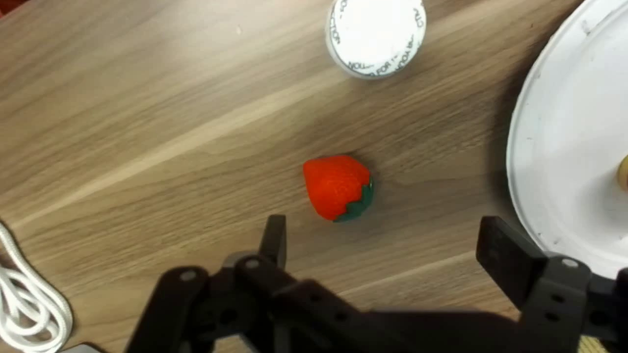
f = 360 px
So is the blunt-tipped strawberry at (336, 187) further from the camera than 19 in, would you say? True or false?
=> false
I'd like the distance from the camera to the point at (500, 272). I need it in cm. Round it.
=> It's roughly 14 cm from the lens.
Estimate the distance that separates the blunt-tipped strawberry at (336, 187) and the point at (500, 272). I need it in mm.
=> Looks like 103 mm.
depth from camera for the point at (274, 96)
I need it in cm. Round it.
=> Roughly 24 cm from the viewpoint.
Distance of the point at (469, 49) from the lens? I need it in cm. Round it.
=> The depth is 22 cm.
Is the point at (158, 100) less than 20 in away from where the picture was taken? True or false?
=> true
